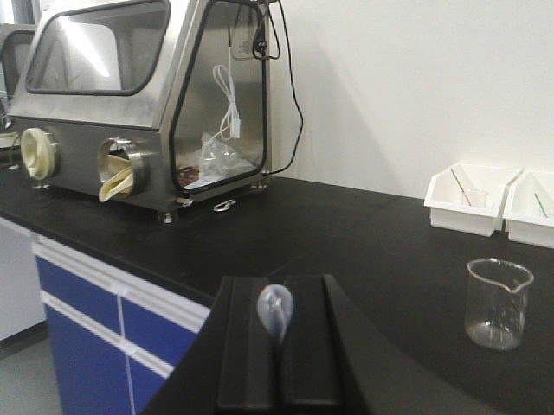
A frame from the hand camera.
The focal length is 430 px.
From where the camera is, is point (383, 351) the more distant one compared to point (266, 27)? (Y/N) Answer: N.
From where the camera is, is point (335, 66) the more distant one compared to point (125, 164)? (Y/N) Answer: Y.
From where the camera is, is point (459, 76) the more distant one compared to point (278, 119)? (Y/N) Answer: N.
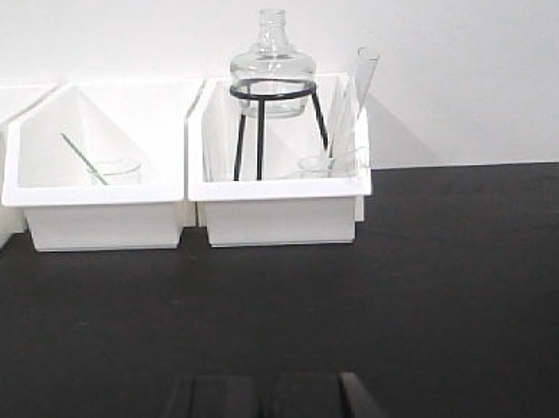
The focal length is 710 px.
From where the camera is, is point (71, 310) the more distant one compared to point (245, 9)? (Y/N) Answer: N.
From where the camera is, is point (510, 178) the more distant one compared to point (437, 345)? (Y/N) Answer: Y.
